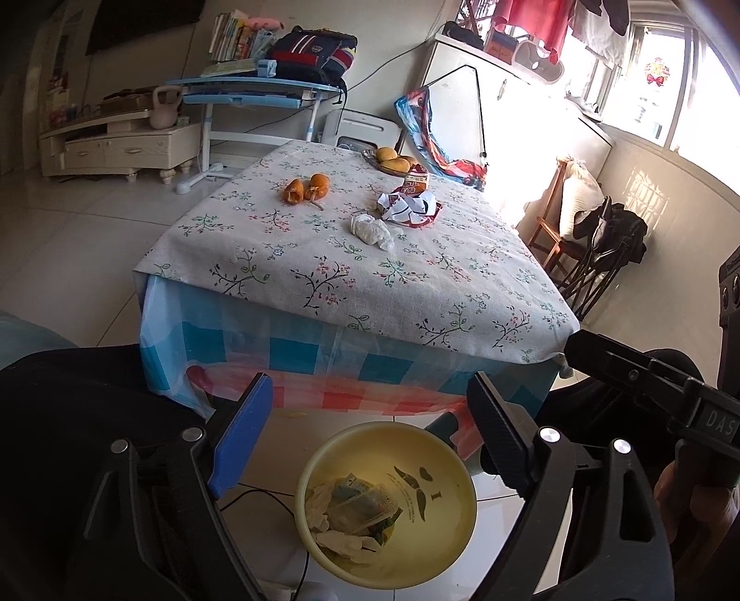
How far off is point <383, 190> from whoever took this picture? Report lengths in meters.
Maybe 0.452 meters.

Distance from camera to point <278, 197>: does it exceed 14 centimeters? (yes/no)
yes

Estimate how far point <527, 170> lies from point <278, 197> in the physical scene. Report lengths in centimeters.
approx 143.4 centimeters

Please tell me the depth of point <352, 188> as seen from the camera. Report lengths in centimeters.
42.1 centimeters or so.

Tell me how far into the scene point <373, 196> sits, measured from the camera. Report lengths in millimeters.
417 millimeters or so.

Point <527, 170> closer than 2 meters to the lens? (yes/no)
yes

